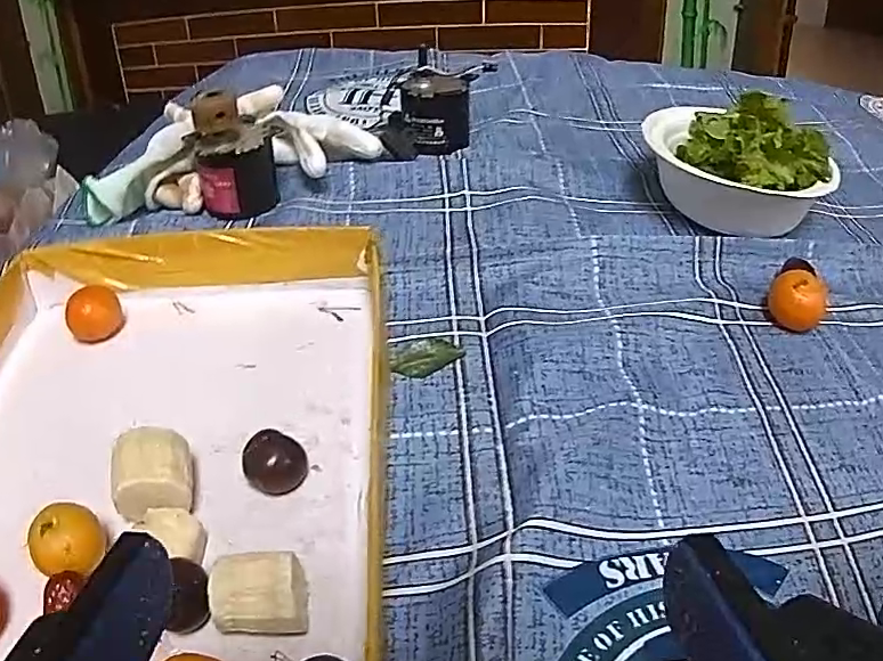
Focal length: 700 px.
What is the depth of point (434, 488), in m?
0.294
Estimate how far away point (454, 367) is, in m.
0.355
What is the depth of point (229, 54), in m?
1.257
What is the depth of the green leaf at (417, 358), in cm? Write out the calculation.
Physical size: about 3.8 cm
Opposite edges: (388, 358), (462, 358)
Apparent size = 462 - 388 = 74 px
Distance from the camera = focal length * physical size / apparent size = 700 * 3.8 / 74 = 35.9 cm
